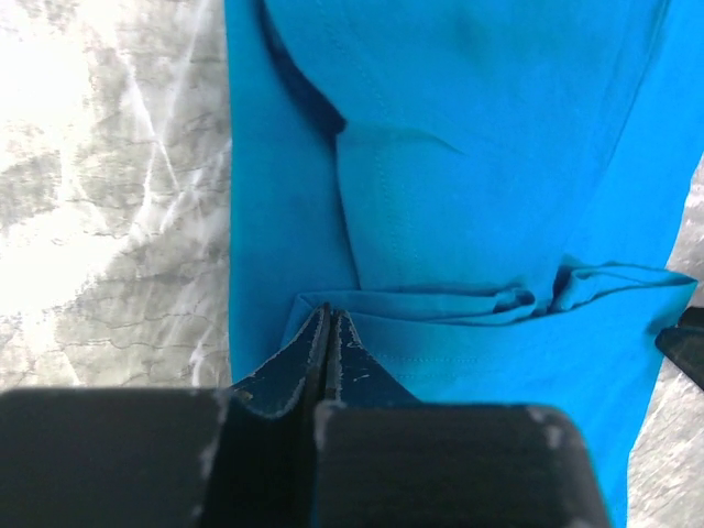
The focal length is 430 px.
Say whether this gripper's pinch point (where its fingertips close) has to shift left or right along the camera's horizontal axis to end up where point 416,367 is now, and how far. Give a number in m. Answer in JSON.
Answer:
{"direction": "right", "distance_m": 0.031}

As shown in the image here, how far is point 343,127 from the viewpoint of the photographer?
0.126 m

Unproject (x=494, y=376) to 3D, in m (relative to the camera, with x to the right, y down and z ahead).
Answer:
(0.060, 0.046, 0.179)

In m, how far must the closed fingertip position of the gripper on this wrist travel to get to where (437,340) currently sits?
0.040

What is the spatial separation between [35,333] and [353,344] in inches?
3.68

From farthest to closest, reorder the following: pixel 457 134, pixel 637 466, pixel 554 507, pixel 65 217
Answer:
1. pixel 637 466
2. pixel 457 134
3. pixel 65 217
4. pixel 554 507

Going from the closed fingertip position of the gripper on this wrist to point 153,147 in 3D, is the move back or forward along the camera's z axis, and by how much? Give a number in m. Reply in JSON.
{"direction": "back", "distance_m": 0.031}

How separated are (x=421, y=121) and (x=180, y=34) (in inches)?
2.84

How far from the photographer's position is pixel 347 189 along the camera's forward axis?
0.441 feet

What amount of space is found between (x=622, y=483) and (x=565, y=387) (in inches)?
4.32

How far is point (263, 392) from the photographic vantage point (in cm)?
7.7

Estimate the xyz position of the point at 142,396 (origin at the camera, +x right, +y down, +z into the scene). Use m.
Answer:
(-0.017, 0.010, 0.034)

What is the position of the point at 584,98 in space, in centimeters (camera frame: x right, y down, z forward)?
(8.4, -6.1, 15.4)

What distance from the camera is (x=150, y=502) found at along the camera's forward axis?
2.9 centimetres

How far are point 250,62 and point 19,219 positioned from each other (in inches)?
2.91

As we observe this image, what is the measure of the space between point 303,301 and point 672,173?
6.98 inches

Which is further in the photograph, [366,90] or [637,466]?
[637,466]

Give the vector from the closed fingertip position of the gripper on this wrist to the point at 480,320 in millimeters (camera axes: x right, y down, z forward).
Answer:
(55, 3, 13)

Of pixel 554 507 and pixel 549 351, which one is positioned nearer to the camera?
pixel 554 507

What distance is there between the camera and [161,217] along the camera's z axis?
12.6 centimetres

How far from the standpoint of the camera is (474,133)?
0.145 m

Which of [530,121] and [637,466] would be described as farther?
[637,466]

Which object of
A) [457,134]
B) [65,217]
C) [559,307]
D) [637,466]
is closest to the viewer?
[65,217]

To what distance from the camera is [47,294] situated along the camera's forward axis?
0.397ft

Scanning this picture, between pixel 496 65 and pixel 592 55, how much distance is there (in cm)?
3.9

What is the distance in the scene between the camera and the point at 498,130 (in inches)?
5.80

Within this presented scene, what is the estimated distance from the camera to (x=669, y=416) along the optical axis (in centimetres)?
29.3
